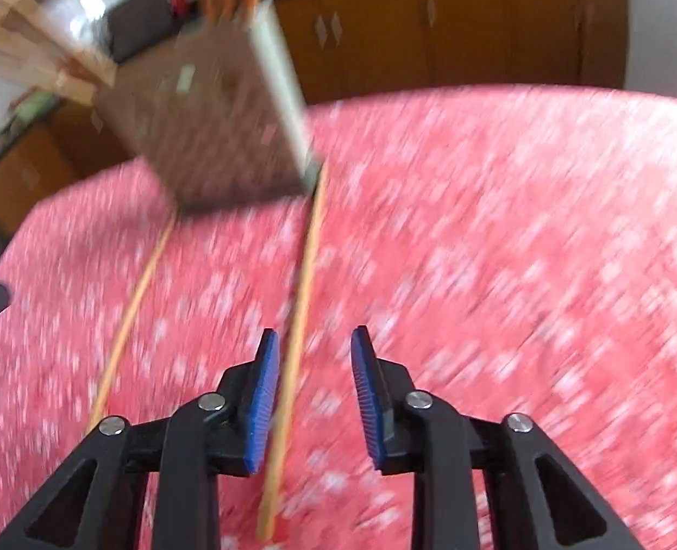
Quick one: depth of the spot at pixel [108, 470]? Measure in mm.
50 millimeters
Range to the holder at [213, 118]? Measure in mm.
195 millimeters
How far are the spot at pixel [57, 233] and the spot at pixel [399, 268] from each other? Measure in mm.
448 millimeters
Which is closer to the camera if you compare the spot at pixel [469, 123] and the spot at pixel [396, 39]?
The spot at pixel [469, 123]
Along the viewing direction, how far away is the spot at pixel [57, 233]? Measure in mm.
340 millimeters
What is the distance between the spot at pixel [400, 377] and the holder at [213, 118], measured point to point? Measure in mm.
196 millimeters
